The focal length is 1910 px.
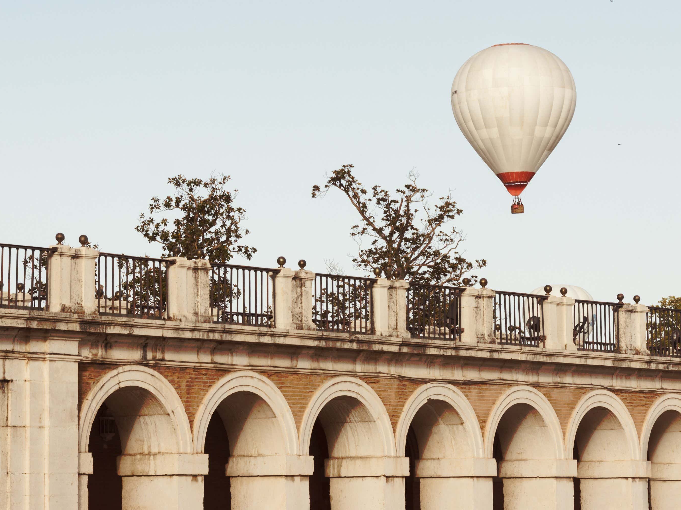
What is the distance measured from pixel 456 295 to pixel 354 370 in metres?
2.67

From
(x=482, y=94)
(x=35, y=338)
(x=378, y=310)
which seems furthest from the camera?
(x=482, y=94)

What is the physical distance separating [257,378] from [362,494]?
3.13 metres

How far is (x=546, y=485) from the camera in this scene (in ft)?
107

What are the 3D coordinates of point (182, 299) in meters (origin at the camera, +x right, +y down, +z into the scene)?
(-2.23, 0.62, 26.91)

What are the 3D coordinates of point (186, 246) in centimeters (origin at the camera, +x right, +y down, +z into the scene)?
(-355, -19, 4400)

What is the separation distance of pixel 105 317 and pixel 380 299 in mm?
5587

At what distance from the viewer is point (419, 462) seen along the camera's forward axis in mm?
31731

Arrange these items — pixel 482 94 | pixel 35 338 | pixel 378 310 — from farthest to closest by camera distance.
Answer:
pixel 482 94 > pixel 378 310 > pixel 35 338

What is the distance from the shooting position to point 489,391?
31.7 m

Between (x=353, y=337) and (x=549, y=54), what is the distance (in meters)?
11.0

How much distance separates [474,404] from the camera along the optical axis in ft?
103

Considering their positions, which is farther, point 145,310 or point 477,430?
point 477,430

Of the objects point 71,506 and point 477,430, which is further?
point 477,430

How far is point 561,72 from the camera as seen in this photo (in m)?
37.8

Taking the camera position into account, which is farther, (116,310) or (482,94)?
(482,94)

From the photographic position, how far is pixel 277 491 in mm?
28564

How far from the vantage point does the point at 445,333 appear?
3091 centimetres

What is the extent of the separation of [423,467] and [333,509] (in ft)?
6.67

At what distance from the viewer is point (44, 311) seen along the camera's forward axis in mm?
25138

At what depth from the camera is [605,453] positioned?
34515 mm

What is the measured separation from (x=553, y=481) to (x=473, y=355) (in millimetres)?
3170

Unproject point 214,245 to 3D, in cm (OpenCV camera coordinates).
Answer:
(-292, -23, 4424)
